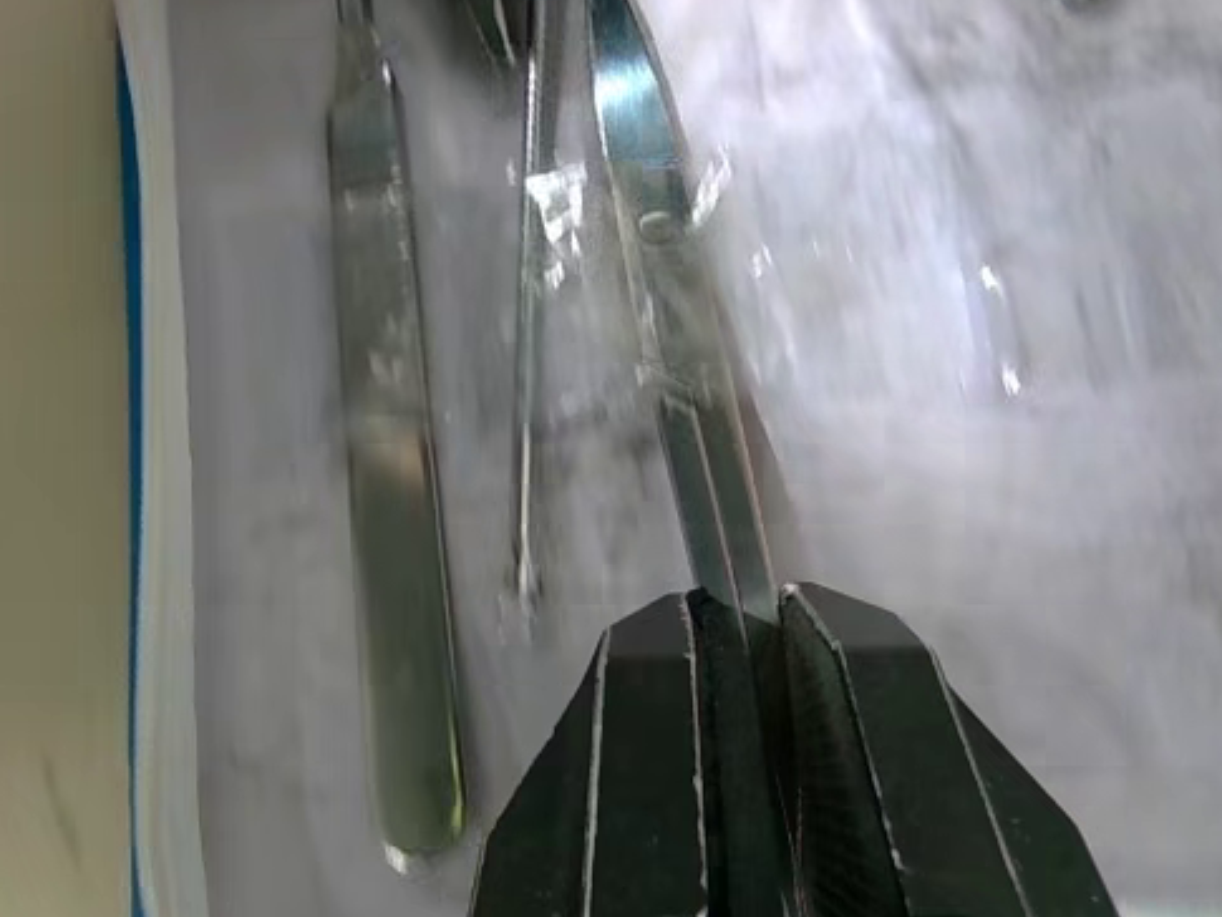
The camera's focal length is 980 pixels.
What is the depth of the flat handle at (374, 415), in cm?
11.1
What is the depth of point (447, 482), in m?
0.111
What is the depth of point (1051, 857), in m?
0.062
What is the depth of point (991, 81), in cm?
11.8
